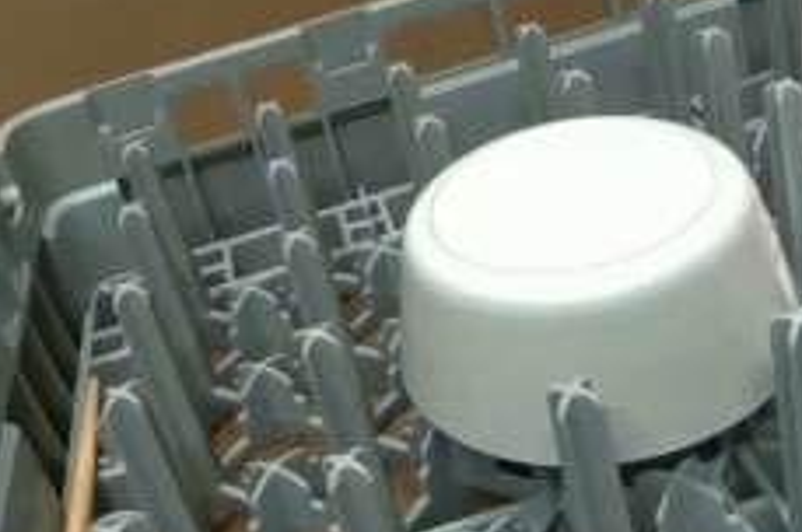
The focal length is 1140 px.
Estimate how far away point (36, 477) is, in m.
0.35
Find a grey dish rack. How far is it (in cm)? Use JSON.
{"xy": [173, 271], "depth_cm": 45.9}
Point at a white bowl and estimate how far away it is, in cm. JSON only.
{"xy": [593, 253], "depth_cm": 28.5}
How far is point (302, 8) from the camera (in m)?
0.60
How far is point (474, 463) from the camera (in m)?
0.34
